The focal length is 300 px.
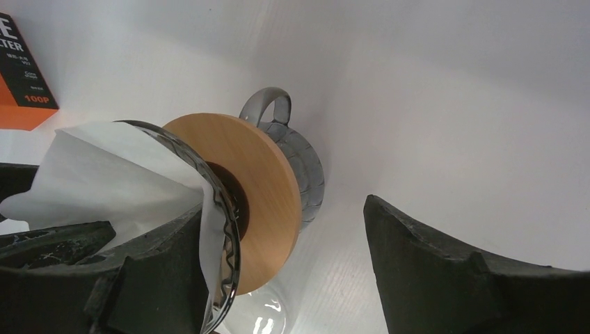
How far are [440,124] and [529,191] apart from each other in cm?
8.4

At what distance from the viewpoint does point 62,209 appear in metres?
0.141

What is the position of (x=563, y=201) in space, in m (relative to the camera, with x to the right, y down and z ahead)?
(0.200, 0.026, 0.224)

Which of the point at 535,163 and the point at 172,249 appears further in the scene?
the point at 535,163

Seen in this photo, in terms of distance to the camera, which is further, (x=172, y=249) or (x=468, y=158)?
(x=468, y=158)

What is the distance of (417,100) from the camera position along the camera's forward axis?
9.61 inches

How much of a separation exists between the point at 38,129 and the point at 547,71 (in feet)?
1.777

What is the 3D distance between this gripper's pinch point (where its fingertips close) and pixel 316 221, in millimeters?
144

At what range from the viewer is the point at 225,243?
12.8 centimetres

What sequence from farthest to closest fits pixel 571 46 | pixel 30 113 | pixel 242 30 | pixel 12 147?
pixel 12 147 → pixel 30 113 → pixel 242 30 → pixel 571 46

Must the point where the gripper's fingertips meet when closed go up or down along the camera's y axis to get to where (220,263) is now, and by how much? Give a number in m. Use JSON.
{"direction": "down", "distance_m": 0.023}

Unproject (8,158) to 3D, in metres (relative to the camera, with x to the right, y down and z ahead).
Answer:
(-0.397, -0.011, 0.408)

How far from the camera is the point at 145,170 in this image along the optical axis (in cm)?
13.5

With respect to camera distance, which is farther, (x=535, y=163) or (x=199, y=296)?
(x=535, y=163)

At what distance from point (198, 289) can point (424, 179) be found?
20.4cm

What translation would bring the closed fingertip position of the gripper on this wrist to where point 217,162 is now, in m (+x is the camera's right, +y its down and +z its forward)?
(-0.047, -0.020, 0.034)

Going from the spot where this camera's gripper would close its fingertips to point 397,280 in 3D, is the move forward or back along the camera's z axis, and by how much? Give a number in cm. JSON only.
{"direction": "back", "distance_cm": 4.8}

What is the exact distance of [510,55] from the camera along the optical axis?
0.724 feet

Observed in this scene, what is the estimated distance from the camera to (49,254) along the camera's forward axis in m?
0.137

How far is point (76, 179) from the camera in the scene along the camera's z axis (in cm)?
13.2

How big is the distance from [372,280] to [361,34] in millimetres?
219

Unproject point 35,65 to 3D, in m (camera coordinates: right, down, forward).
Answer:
(-0.322, -0.126, 0.365)

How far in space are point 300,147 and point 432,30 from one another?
14.0 centimetres

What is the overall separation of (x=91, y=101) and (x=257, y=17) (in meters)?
0.227

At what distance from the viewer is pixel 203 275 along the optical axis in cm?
11.3

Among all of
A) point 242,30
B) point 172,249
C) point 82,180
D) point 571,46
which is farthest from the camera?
point 242,30

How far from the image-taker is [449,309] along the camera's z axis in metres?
0.068
